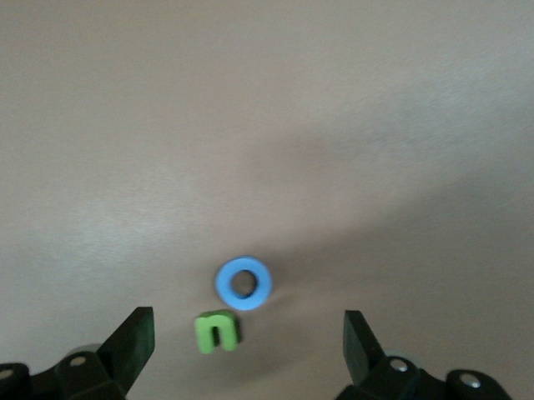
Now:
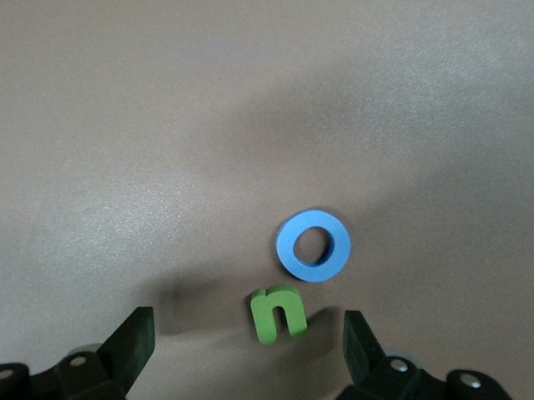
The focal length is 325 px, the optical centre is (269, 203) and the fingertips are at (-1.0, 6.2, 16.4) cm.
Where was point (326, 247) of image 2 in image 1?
[255, 285]
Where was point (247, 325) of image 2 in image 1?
[190, 339]
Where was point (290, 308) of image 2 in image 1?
[224, 328]
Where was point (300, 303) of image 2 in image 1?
[232, 325]
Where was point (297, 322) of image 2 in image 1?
[229, 339]
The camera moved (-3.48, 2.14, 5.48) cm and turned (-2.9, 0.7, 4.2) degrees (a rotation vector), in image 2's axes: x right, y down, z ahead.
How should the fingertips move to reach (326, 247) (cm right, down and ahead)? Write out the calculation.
Same point in image 1: (255, 285)
Lens distortion: small
Corrected for the turn = (255, 285) rotated by (2.9, -0.7, -4.2) degrees = (257, 269)
Disparity in x = 257 − 326 = -69 px
Pixels from centre = 257 − 269 = -12 px
Depth = (focal length × move right − pixels from centre × move ahead) ÷ disparity = (325 × (-3.48) − (-12) × 5.48) ÷ (-69) = (-1131 − (-65.76)) ÷ (-69) = -1065.24 ÷ (-69) = 15.4 cm
Right of the camera = (x − centre x) × depth ÷ focal length = (326 − 269) × 15.4 ÷ 325 = 2.7 cm
Down from the camera = (y − centre y) × depth ÷ focal length = (247 − 203) × 15.4 ÷ 325 = 2.1 cm
From the fingertips = (right, down, depth) − fingertips = (2.7, 2.1, 15.4) − (-1.0, 6.2, 16.4) = (3.7, -4.1, -1.0) cm
Between the fingers? no
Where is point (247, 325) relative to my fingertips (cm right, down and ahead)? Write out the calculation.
Same point in image 1: (190, 339)
Lens distortion: small
Corrected for the turn = (190, 339) rotated by (2.9, -0.7, -4.2) degrees = (197, 326)
Disparity in x = 197 − 247 = -50 px
Pixels from centre = 197 − 269 = -72 px
Depth = (focal length × move right − pixels from centre × move ahead) ÷ disparity = (325 × (-3.48) − (-72) × 5.48) ÷ (-50) = (-1131 − (-394.56)) ÷ (-50) = -736.44 ÷ (-50) = 14.7 cm
Right of the camera = (x − centre x) × depth ÷ focal length = (247 − 269) × 14.7 ÷ 325 = -1.0 cm
Down from the camera = (y − centre y) × depth ÷ focal length = (325 − 203) × 14.7 ÷ 325 = 5.5 cm
From the fingertips = (right, down, depth) − fingertips = (-1.0, 5.5, 14.7) − (-1.0, 6.2, 16.4) = (0.0, -0.7, -1.7) cm
Between the fingers? yes
